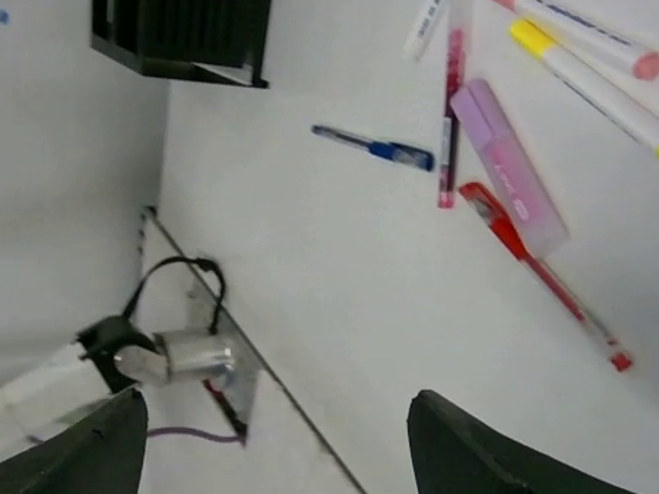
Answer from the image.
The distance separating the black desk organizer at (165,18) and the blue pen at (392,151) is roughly 24.4 centimeters.
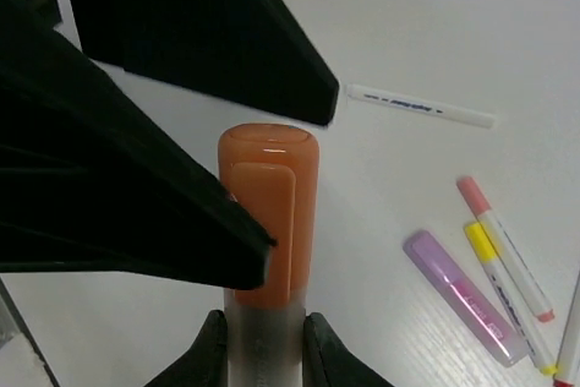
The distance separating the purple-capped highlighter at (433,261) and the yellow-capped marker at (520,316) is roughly 7.4 centimeters.
